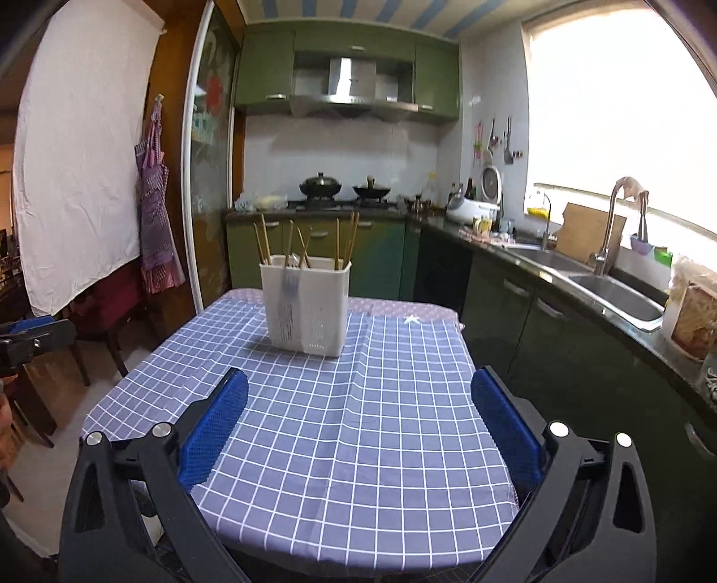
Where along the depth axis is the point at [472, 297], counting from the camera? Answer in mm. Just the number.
1130
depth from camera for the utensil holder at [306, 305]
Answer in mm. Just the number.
434
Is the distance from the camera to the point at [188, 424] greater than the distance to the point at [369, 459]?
No.
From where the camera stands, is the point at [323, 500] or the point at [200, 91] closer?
point at [323, 500]
